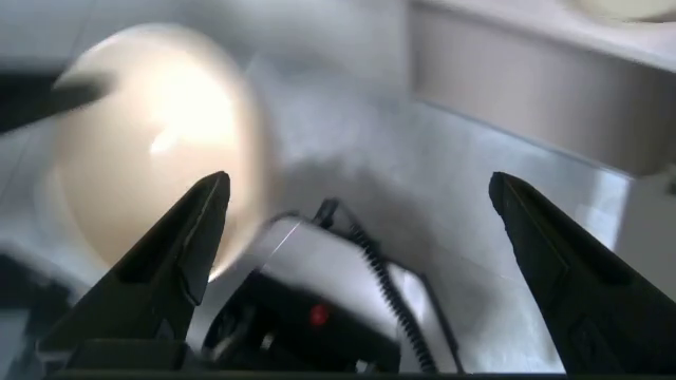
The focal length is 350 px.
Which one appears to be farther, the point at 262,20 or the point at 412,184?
the point at 412,184

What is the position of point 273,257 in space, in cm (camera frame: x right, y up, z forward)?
(-10.3, -11.0, 55.9)

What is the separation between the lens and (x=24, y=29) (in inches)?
17.60

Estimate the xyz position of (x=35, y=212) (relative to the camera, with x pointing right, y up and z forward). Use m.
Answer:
(-0.495, -0.039, 0.562)

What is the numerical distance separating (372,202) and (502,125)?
306 millimetres

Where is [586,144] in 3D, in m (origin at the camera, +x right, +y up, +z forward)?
(0.401, 0.073, 0.551)

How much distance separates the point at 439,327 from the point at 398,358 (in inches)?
2.96

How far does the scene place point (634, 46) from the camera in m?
0.303

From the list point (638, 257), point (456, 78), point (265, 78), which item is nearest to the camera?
point (638, 257)

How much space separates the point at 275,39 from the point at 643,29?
0.531 metres

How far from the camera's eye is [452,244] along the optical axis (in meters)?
0.716

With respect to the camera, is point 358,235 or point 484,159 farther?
point 484,159

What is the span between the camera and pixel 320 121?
2.669ft

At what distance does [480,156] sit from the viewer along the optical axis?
71.8cm

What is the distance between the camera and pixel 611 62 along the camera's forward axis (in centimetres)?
53.9

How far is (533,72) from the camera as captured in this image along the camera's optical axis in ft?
1.870

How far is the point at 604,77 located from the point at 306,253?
546 mm

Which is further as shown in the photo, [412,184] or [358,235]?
[412,184]

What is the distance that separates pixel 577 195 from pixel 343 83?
0.538 metres

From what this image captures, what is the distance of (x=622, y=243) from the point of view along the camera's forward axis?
50.6 cm

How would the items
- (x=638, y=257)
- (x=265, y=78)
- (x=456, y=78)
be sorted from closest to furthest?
(x=638, y=257) < (x=456, y=78) < (x=265, y=78)

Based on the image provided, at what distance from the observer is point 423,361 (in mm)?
481

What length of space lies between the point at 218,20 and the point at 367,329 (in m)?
0.630
